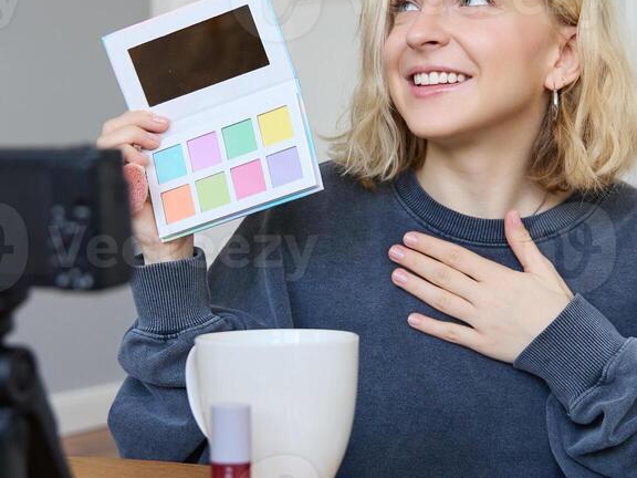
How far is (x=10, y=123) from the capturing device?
322 centimetres

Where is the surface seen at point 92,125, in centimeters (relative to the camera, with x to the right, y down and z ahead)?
(-62, -31, 350)

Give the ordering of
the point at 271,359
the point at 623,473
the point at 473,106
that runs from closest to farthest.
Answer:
the point at 271,359
the point at 623,473
the point at 473,106

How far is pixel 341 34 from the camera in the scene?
150 inches

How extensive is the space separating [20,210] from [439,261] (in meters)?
0.60

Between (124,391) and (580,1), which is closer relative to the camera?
(124,391)

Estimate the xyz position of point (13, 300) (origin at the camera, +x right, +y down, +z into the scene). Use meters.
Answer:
(-0.13, 0.03, 0.54)

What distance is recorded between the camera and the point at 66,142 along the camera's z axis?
340 cm

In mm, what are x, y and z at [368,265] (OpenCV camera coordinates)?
(47, 24, 1164)

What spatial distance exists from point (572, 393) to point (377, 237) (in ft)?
0.98

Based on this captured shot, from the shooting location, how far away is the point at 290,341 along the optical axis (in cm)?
76

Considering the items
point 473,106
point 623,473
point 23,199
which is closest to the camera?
point 23,199

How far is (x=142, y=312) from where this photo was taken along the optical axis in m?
1.02

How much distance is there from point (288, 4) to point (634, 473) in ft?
10.3

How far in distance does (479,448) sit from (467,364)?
0.07m

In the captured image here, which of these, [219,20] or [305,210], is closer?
[219,20]

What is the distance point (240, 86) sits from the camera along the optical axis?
3.25 ft

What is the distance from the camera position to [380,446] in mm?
1096

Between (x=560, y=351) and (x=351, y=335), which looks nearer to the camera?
(x=351, y=335)

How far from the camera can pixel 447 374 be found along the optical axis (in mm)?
1077

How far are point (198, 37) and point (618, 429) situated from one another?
0.43 meters

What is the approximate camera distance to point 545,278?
1.02m

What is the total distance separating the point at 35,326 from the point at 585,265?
7.86 feet
